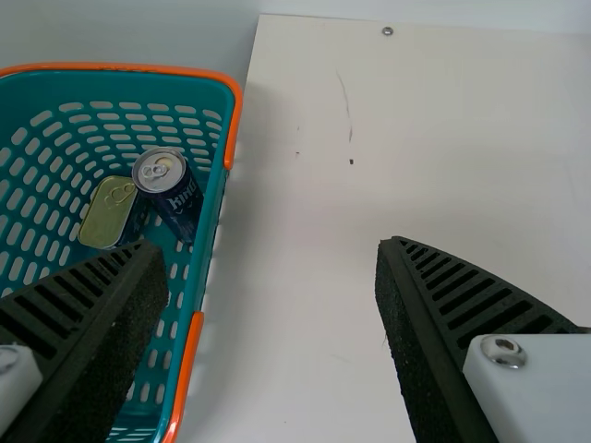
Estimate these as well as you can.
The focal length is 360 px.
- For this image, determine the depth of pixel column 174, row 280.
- That's 0.474 m.
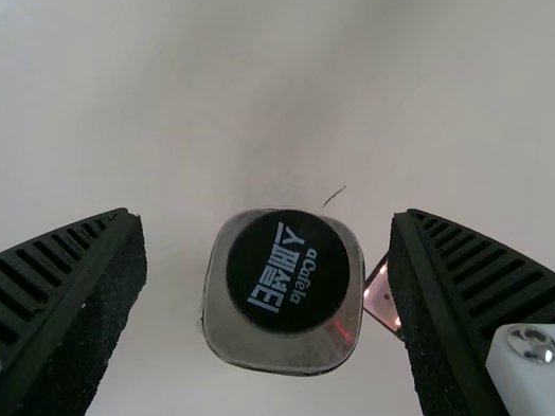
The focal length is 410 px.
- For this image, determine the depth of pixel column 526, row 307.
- That's 0.078 m.
